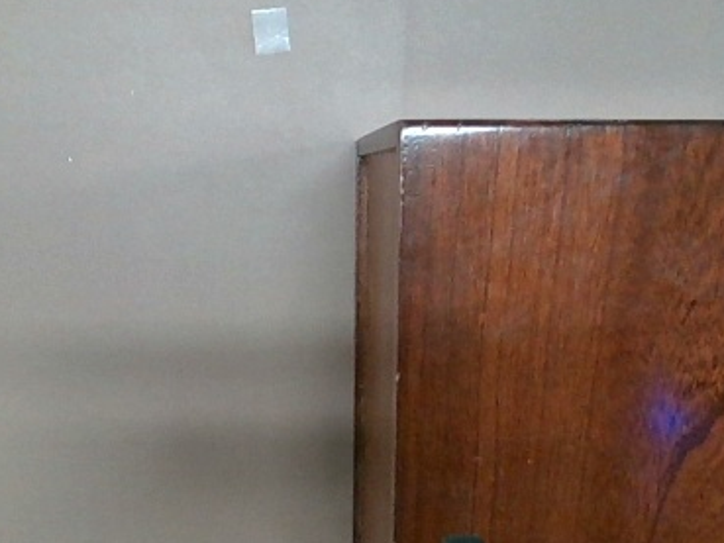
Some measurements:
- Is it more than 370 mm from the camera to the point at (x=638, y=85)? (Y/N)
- Y
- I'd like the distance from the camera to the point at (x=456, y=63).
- 538 mm
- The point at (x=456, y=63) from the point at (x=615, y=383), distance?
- 271 mm
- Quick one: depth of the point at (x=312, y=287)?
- 546 mm
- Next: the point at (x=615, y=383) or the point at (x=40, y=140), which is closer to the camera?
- The point at (x=615, y=383)
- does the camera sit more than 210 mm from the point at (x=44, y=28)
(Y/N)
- Y
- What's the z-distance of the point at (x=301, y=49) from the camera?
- 524 mm
